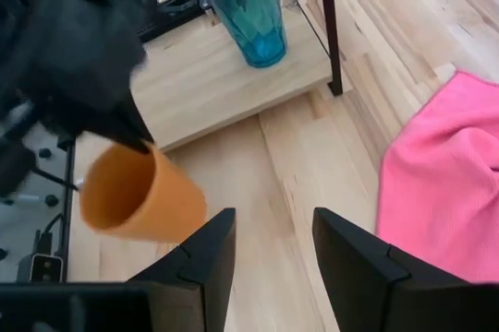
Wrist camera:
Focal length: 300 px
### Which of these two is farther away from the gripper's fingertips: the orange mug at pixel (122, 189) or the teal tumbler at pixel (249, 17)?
The teal tumbler

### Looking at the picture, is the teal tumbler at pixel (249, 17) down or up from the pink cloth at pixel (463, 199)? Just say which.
Up

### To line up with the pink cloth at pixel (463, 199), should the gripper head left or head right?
Right

